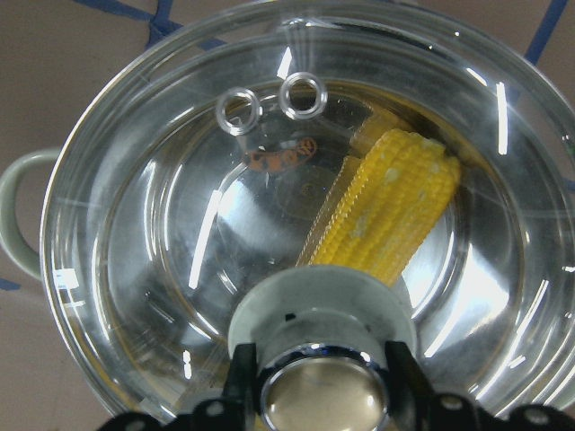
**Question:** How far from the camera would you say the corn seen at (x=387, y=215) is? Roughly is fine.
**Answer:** 22 cm

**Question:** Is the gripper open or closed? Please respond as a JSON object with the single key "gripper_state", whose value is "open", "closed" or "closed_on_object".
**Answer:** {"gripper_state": "closed_on_object"}

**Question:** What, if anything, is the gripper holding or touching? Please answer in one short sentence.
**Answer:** The gripper appears to be holding the round knob of a transparent lid.

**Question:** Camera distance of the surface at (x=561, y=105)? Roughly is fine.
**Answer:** 19 cm

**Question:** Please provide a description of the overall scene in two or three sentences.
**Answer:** A shiny metal pot with a pale handle stands on a brownish surface marked with strips of blue tape. A yellow ear of corn is visible inside the pot through a transparent cover, which carries several bright reflections. Part of a dark gripper appears at the bottom of the view, around a round knob with a shiny metallic rim.

